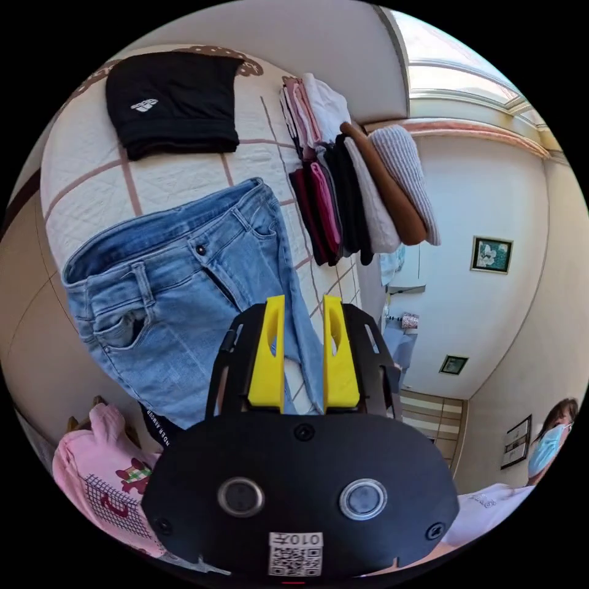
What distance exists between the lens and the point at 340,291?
874 mm

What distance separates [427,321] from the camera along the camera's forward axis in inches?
101.99

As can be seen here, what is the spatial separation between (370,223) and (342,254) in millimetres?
161

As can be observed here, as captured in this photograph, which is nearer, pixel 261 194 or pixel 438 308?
pixel 261 194

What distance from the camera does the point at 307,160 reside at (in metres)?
0.488

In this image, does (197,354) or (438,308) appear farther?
(438,308)

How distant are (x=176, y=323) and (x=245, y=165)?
1.305ft

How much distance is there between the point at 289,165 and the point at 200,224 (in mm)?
405

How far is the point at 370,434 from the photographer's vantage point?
4.4cm

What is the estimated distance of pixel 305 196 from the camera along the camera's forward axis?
1.642ft

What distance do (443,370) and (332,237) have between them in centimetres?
444.6

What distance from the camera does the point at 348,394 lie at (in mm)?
63

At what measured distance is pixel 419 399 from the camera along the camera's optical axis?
140.91 inches

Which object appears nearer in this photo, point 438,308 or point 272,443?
point 272,443

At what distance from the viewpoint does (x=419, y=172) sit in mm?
319

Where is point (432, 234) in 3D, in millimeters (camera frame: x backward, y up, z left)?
(-383, 192, -395)

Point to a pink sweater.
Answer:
(101, 478)

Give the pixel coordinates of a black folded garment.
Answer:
(173, 101)

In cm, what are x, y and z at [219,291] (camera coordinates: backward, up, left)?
(-30.3, 1.7, 14.2)
